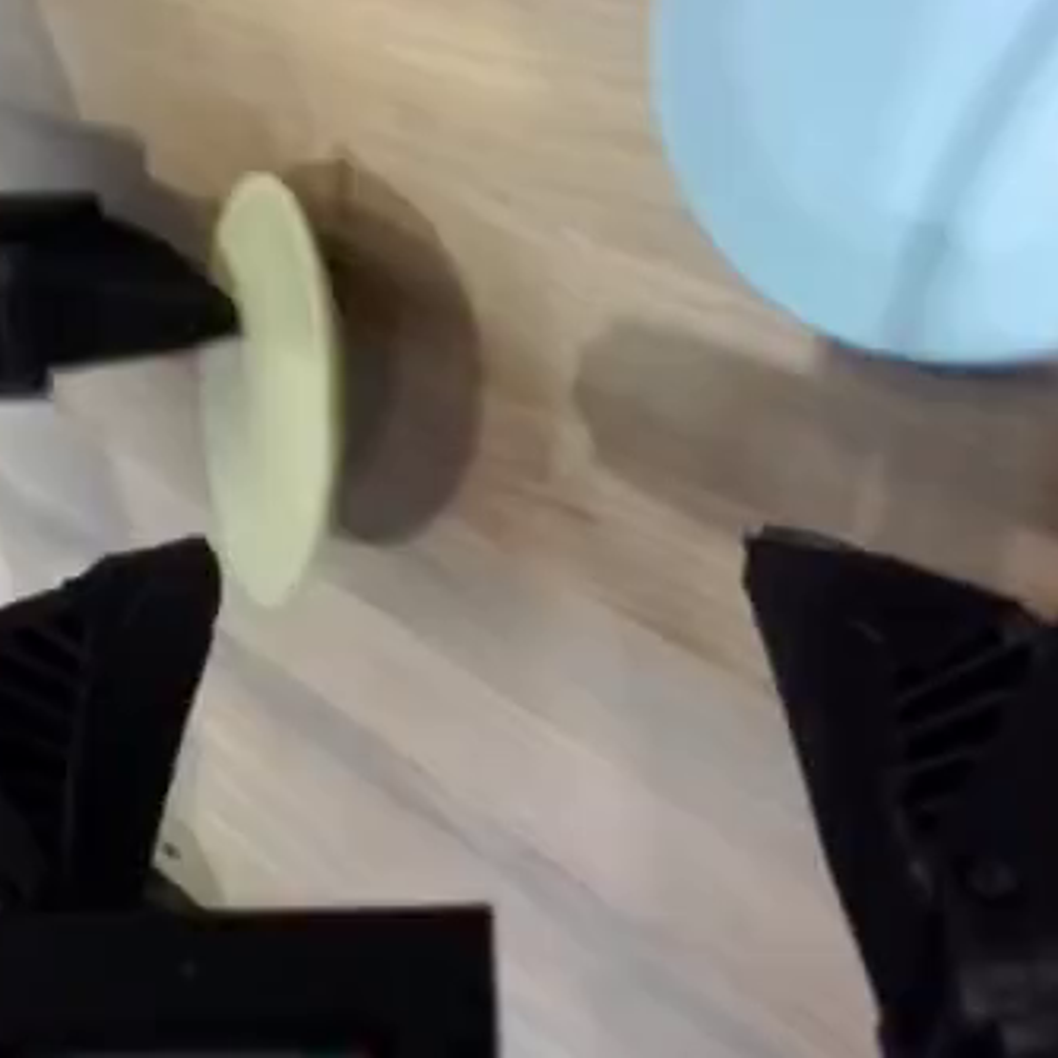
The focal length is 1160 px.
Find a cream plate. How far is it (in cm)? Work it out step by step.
Pixel: (267, 384)
Opposite edges: (272, 175), (272, 606)
Span in pixels = 606 − 175 = 431 px
Real span ≈ 11.3 cm
Depth = focal length × real span / span in pixels = 1160 × 11.3 / 431 = 30.4 cm
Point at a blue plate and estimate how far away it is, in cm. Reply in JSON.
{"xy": [1002, 112], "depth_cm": 20.5}
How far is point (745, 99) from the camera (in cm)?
23.1
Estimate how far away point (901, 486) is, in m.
0.24
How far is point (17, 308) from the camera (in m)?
0.29
